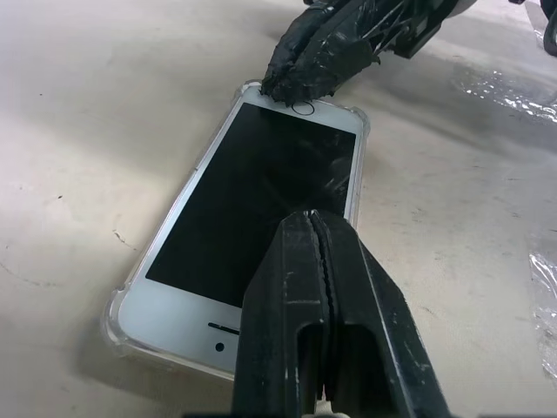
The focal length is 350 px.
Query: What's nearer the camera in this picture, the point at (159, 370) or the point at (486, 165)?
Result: Should be the point at (159, 370).
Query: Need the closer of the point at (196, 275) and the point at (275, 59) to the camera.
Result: The point at (196, 275) is closer.
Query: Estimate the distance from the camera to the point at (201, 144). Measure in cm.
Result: Close to 14.1 cm.
